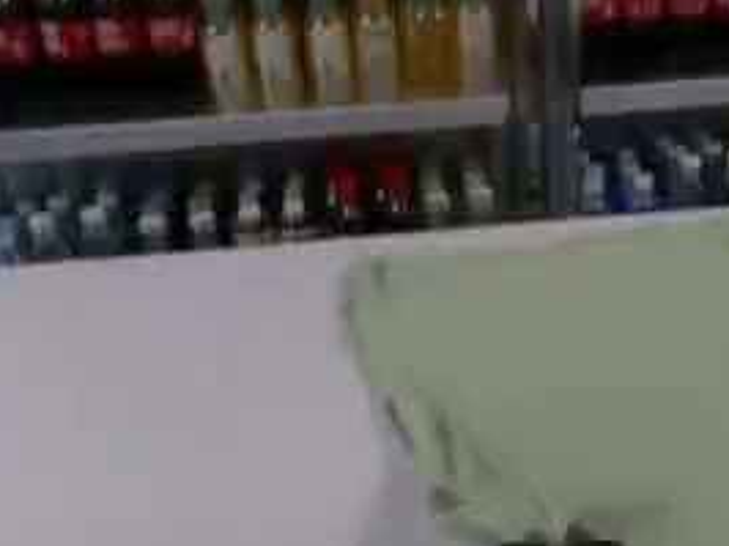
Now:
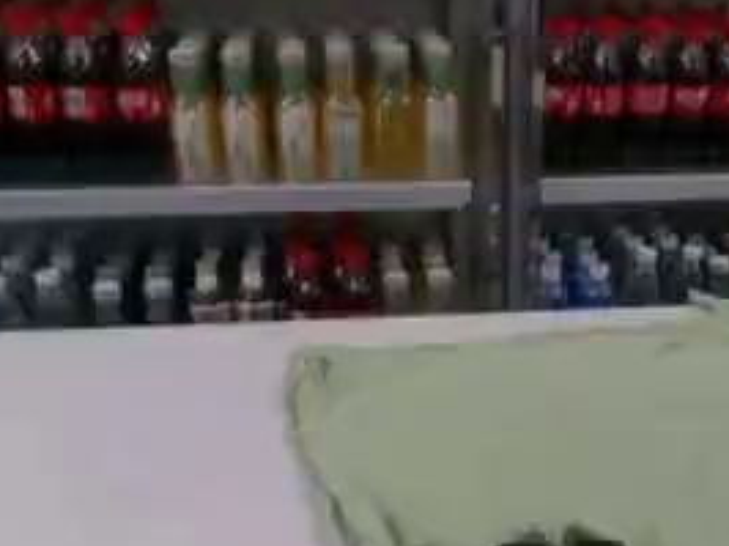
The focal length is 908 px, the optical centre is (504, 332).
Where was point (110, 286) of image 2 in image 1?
[156, 221]
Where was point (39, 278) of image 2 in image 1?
[85, 215]
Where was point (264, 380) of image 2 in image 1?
[320, 294]
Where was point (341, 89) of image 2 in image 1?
[372, 7]
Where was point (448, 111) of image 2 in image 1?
[481, 23]
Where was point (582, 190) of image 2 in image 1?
[622, 99]
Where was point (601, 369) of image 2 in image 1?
[654, 270]
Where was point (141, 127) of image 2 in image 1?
[173, 58]
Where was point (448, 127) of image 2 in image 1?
[482, 41]
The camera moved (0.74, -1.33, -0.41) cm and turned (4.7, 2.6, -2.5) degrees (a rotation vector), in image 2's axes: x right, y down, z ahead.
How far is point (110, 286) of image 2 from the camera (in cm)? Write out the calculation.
Same point in image 1: (156, 221)
Lens distortion: small
Without the rotation = (156, 221) rotated by (-4.7, -2.6, 2.5) degrees = (114, 279)
Disparity in y = 279 - 286 = -7 px, too small to triangulate
Estimated depth ~ 134.7 cm
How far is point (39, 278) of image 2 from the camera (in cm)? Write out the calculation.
Same point in image 1: (85, 215)
Lens distortion: small
Without the rotation = (85, 215) rotated by (-4.7, -2.6, 2.5) degrees = (42, 269)
Disparity in y = 269 - 278 = -9 px, too small to triangulate
Estimated depth ~ 132.1 cm
